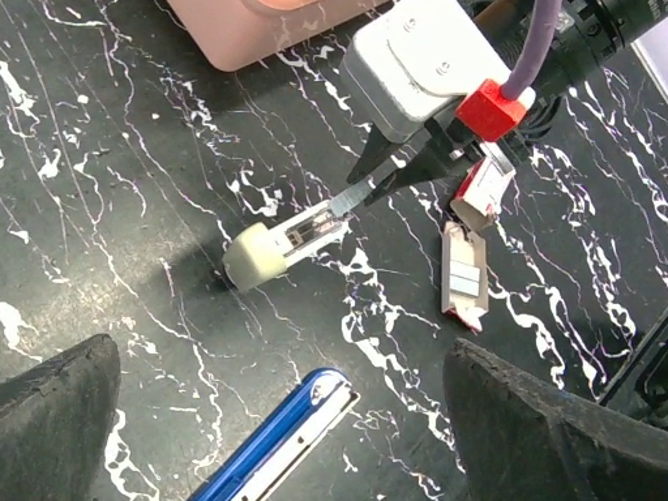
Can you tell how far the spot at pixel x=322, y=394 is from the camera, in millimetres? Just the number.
388
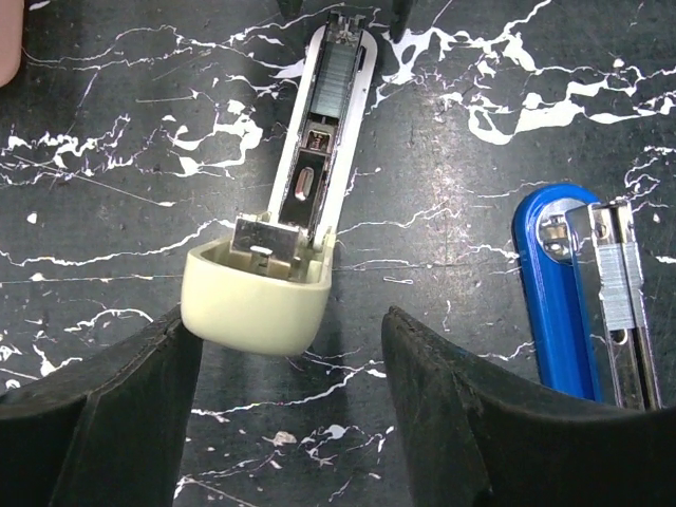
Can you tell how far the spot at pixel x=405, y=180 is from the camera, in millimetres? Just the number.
205
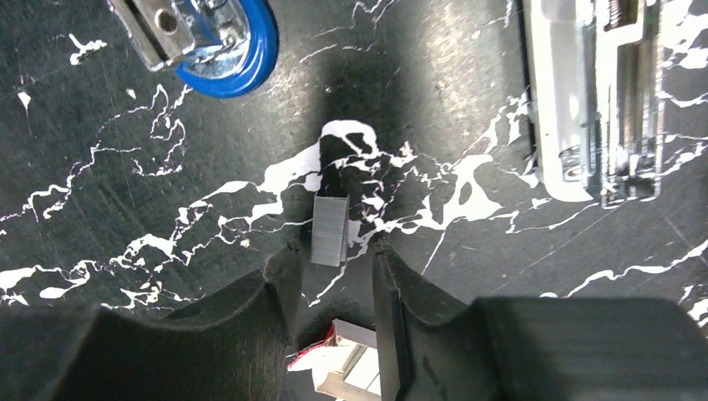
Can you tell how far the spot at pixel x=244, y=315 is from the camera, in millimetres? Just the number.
73
